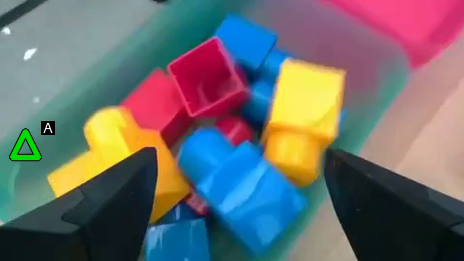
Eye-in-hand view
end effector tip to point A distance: 11.3 centimeters
